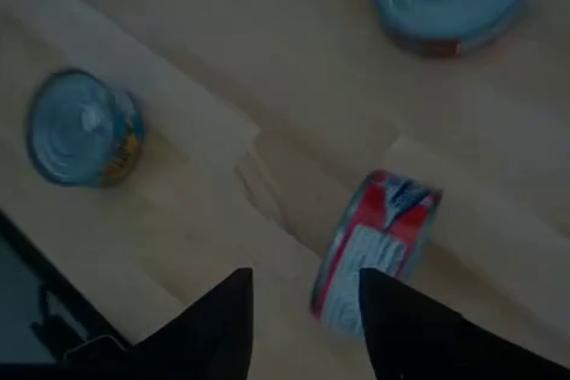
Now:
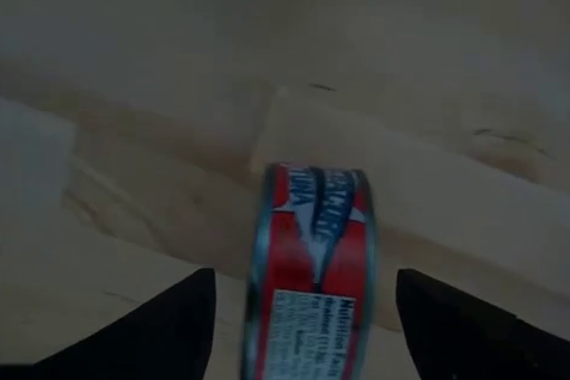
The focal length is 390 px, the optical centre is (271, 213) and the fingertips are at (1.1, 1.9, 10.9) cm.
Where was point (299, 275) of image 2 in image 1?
[376, 219]
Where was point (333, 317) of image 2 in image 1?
[390, 251]
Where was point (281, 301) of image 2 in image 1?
[359, 231]
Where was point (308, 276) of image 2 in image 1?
[381, 222]
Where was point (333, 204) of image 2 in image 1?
[411, 194]
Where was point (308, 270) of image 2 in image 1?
[382, 219]
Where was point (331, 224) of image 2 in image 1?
[405, 201]
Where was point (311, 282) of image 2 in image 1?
[382, 226]
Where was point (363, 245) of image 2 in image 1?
[422, 219]
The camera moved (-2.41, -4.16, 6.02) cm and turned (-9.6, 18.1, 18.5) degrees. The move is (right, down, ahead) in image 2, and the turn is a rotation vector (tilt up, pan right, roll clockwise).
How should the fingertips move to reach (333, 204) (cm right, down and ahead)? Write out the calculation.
Match in image 1: (411, 194)
Lens distortion: small
Without the rotation = (411, 194) rotated by (9.6, -18.1, -18.5) degrees = (263, 108)
Disparity in y = 108 - 204 = -96 px
Pixels from centre = 108 - 213 = -105 px
Depth = (focal length * move down - pixels from centre * move ahead) / disparity = (390 * (-4.16) - (-105) * 6.02) / (-96) = (-1622.4 - (-632.1)) / (-96) = -990.3 / (-96) = 10.3 cm
Right of the camera = (x - centre x) * depth / focal length = (333 - 271) * 10.3 / 390 = 1.6 cm
Down from the camera = (y - centre y) * depth / focal length = (204 - 213) * 10.3 / 390 = -0.2 cm
From the fingertips = (right, down, depth) - fingertips = (1.6, -0.2, 10.3) - (1.1, 1.9, 10.9) = (0.5, -2.1, -0.6) cm
Between the fingers? no
